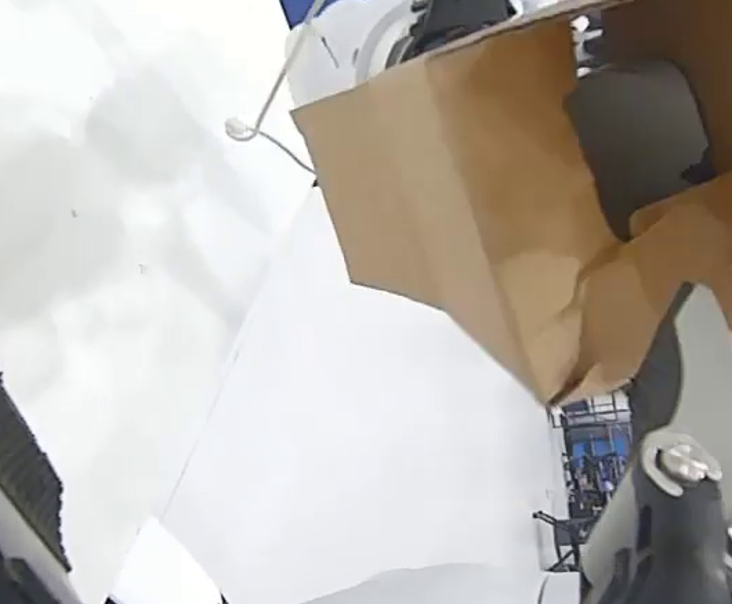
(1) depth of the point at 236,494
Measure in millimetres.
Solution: 1693 millimetres
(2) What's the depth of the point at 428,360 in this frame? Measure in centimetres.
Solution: 364.1 centimetres
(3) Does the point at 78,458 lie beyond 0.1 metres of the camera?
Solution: Yes
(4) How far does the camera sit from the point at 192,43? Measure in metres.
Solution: 0.464 metres
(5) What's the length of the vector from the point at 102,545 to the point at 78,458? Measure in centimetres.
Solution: 4.3 centimetres
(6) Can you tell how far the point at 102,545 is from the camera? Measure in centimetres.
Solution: 31.0 centimetres
